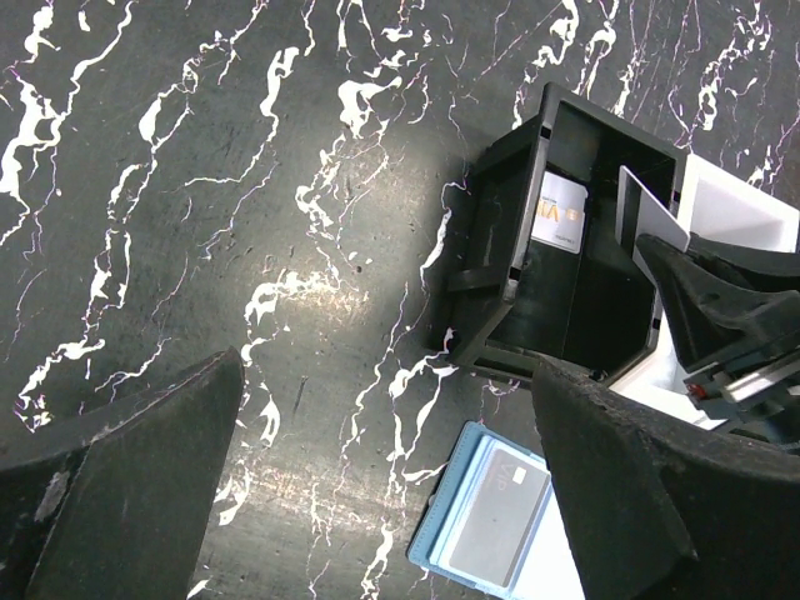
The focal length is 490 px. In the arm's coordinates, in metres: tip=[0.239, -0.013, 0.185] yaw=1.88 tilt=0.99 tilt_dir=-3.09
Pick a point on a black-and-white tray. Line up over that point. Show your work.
Black-and-white tray: pixel (494, 268)
Spot straight below the gripper: (289, 351)
Offset right in the picture ≈ 0.110 m
Offset up in the picture ≈ 0.051 m
Picture right, in the arm's axes = (cos(yaw), sin(yaw)) = (cos(1.88), sin(1.88)) = (-0.304, 0.953)
Picture up, in the arm's axes = (-sin(yaw), cos(yaw)) = (-0.953, -0.304)
Move = offset right × picture right + offset up × picture up = 0.110 × (-0.304, 0.953) + 0.051 × (-0.953, -0.304) = (-0.082, 0.089) m
Target = tip + move = (0.239, -0.013) + (-0.082, 0.089) = (0.157, 0.076) m
Length of the move = √((-0.082)² + 0.089²) = 0.121 m
Already lined up (within 0.02 m)? 0.121 ≥ 0.02, so no
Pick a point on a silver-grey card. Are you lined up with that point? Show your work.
Silver-grey card: pixel (499, 531)
Spot straight below the gripper: (289, 351)
Offset right in the picture ≈ 0.147 m
Offset up in the picture ≈ -0.127 m
Picture right, in the arm's axes = (cos(yaw), sin(yaw)) = (cos(1.88), sin(1.88)) = (-0.304, 0.953)
Picture up, in the arm's axes = (-sin(yaw), cos(yaw)) = (-0.953, -0.304)
Move = offset right × picture right + offset up × picture up = 0.147 × (-0.304, 0.953) + (-0.127) × (-0.953, -0.304) = (0.076, 0.179) m
Target = tip + move = (0.239, -0.013) + (0.076, 0.179) = (0.315, 0.166) m
Length of the move = √(0.076² + 0.179²) = 0.194 m
Lined up (within 0.02 m)? 0.194 ≥ 0.02, so no
